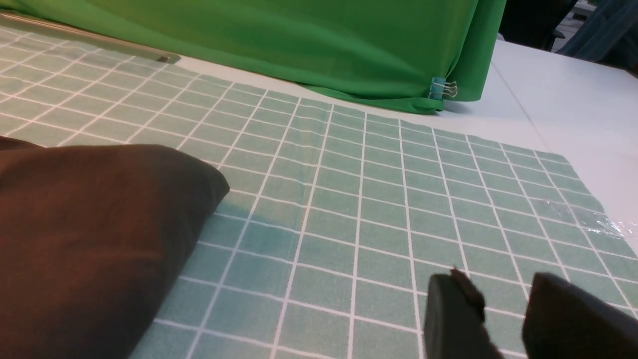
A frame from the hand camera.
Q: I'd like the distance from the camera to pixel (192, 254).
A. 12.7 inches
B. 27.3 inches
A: A. 12.7 inches
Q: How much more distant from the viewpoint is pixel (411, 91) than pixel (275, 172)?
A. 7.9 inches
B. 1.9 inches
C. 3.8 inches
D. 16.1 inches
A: A. 7.9 inches
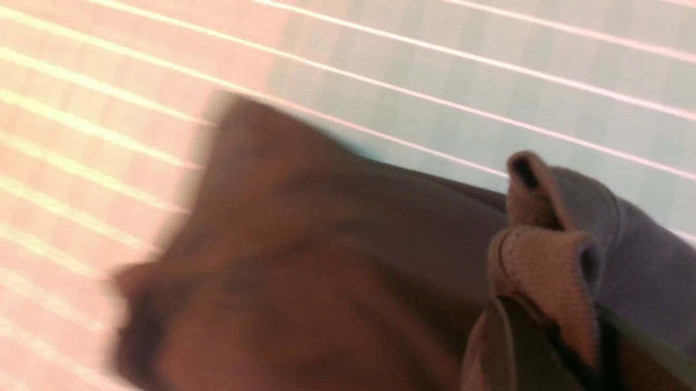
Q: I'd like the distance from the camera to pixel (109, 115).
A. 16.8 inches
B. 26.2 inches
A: A. 16.8 inches
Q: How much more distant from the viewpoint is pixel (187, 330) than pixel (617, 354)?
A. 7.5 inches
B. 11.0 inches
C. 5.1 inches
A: B. 11.0 inches
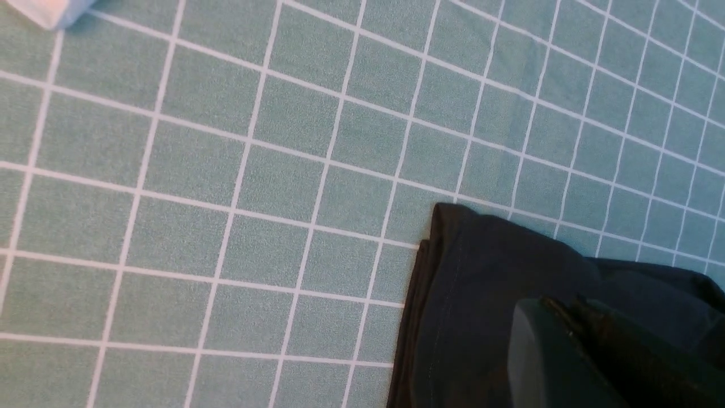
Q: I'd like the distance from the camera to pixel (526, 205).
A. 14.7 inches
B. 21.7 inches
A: A. 14.7 inches
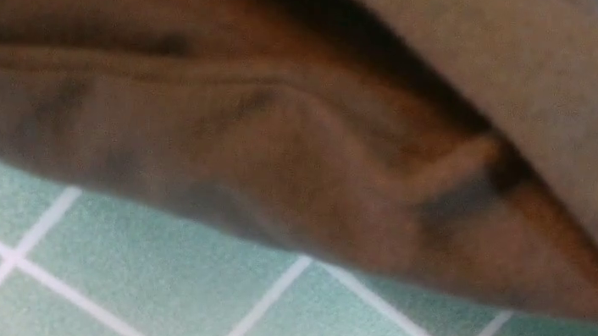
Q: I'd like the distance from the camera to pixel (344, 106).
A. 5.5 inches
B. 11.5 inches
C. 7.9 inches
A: A. 5.5 inches
